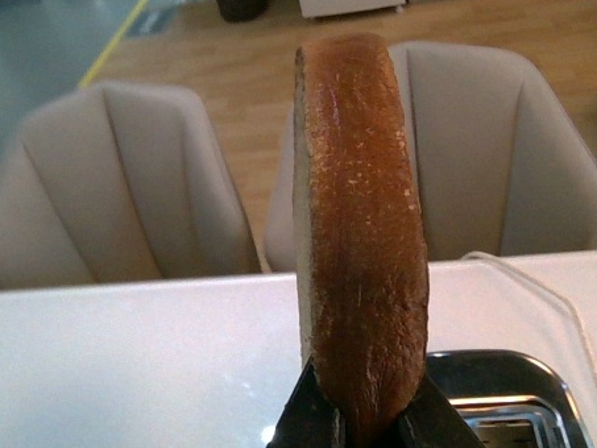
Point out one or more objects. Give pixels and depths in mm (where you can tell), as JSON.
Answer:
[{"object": "toaster", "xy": [526, 434], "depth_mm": 342}, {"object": "bread", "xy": [361, 236], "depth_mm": 81}, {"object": "cord", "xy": [568, 303]}]

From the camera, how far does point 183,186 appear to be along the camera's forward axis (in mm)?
875

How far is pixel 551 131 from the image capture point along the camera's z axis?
0.706 metres

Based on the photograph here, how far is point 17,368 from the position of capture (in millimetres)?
696

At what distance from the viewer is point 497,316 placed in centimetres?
60.4

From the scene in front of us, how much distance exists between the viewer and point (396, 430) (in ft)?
0.241

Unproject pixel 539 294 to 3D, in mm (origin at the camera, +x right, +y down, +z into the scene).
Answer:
(288, 84, 616)

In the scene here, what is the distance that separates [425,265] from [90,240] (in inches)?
37.92

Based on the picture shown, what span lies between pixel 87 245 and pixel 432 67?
67.0cm

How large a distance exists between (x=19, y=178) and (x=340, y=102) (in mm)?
919

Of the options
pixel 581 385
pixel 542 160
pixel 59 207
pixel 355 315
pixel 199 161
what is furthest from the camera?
pixel 59 207

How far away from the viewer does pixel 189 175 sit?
2.783 feet

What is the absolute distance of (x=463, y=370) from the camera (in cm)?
36.3

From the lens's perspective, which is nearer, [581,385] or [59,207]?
[581,385]

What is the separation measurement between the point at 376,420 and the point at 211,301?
0.660 meters

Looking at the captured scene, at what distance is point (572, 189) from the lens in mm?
698

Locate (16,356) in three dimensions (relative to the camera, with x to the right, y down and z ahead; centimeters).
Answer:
(-37.9, 17.8, 71.1)

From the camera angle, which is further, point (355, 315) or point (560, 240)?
point (560, 240)
